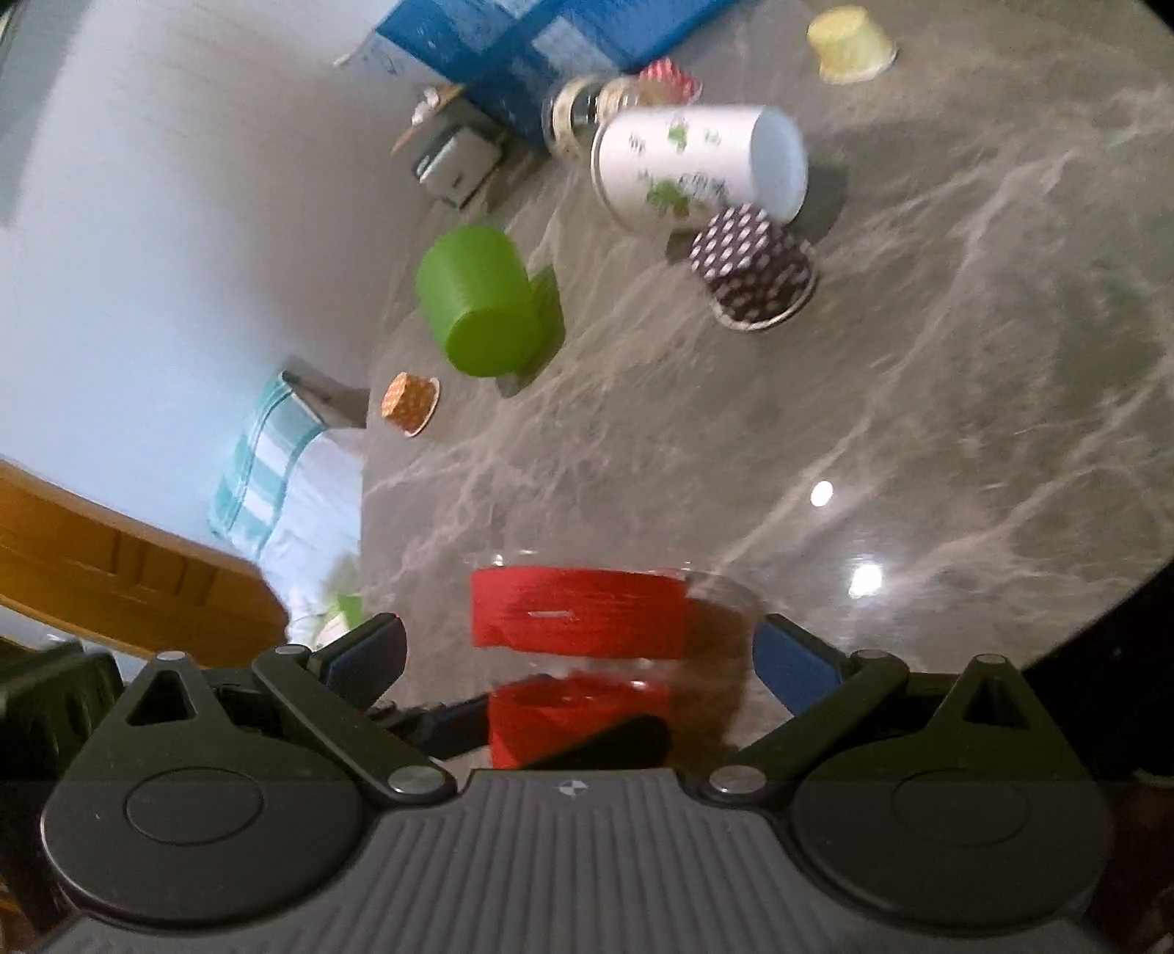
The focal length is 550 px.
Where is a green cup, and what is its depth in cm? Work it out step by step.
Pixel: (475, 289)
Opposite edges: (428, 320), (531, 285)
Size in the image = √((531 − 428)² + (320 − 285)²) = 109 px
Real size ≈ 6.5 cm
Depth = focal length × real size ÷ size in the image = 550 × 6.5 ÷ 109 = 32.8 cm
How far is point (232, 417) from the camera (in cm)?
87.8
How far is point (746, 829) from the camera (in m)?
0.047
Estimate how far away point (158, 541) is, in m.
1.066
